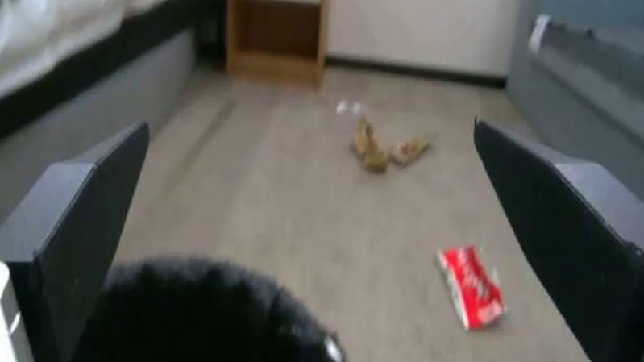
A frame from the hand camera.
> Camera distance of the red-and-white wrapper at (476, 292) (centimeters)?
72.2
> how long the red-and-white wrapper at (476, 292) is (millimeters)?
142
